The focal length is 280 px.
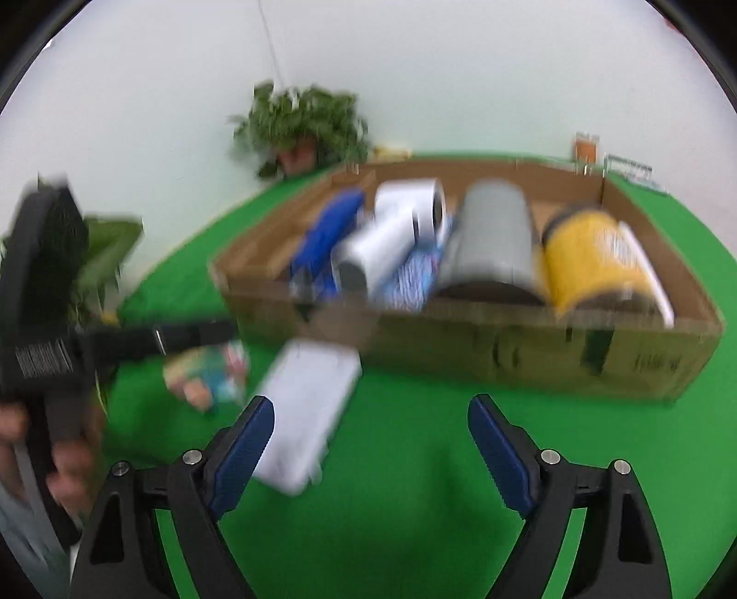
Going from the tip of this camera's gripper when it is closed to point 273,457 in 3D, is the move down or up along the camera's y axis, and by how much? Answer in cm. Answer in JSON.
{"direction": "down", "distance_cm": 4.5}

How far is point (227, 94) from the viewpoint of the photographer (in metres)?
0.59

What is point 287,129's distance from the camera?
67.6cm

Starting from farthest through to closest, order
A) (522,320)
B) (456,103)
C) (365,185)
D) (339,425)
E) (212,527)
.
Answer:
(456,103) > (365,185) > (339,425) > (522,320) > (212,527)

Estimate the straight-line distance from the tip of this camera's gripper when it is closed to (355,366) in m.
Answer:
0.06

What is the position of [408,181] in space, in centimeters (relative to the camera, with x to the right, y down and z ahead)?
(5.3, -18.3, 34.3)

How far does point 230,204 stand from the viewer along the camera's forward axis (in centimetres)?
75.9

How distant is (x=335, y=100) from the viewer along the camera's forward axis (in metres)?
0.66

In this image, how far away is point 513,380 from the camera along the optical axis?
0.499 ft

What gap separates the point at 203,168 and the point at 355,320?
79.7cm

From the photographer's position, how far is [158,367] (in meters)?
0.23

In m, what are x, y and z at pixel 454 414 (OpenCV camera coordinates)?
(0.051, 0.056, 0.156)

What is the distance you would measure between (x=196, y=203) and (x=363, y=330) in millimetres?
773

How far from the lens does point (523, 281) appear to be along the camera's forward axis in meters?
0.13

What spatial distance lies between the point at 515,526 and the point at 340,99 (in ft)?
3.17

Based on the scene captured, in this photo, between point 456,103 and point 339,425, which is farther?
point 456,103

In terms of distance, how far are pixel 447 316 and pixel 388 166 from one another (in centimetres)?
29.1

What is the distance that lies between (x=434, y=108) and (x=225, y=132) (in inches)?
24.82

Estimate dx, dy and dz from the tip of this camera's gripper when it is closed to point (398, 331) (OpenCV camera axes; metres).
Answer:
(0.016, -0.030, 0.029)

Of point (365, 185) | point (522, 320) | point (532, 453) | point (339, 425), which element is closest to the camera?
point (532, 453)

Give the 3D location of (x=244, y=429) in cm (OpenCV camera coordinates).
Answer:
(-4.1, 3.6, 8.3)

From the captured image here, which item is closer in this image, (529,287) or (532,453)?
(532,453)

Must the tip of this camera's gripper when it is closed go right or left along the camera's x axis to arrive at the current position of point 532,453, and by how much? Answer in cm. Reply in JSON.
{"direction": "right", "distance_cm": 4.9}

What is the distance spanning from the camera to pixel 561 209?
264 millimetres

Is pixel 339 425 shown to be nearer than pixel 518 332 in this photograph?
No

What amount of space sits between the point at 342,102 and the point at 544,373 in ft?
2.91

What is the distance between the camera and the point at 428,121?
0.67 m
